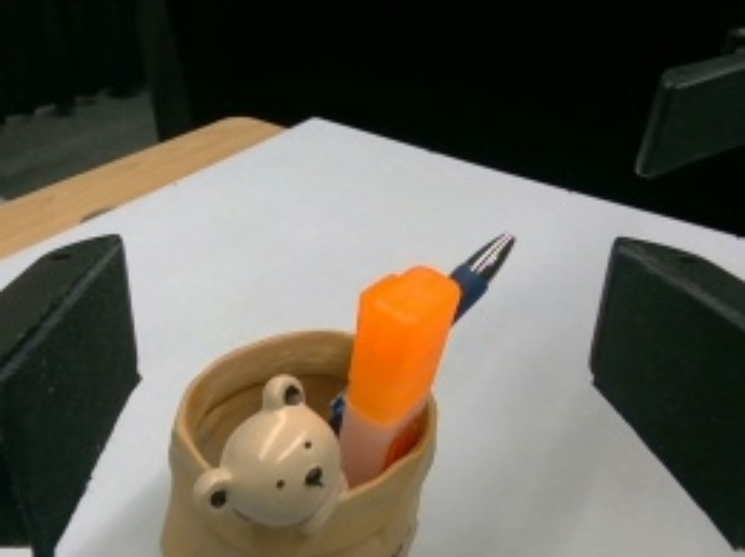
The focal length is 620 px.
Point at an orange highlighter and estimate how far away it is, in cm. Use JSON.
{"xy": [409, 301], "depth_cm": 14.9}
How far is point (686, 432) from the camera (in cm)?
8.7
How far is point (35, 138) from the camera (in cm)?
213.0
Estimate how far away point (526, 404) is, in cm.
30.0
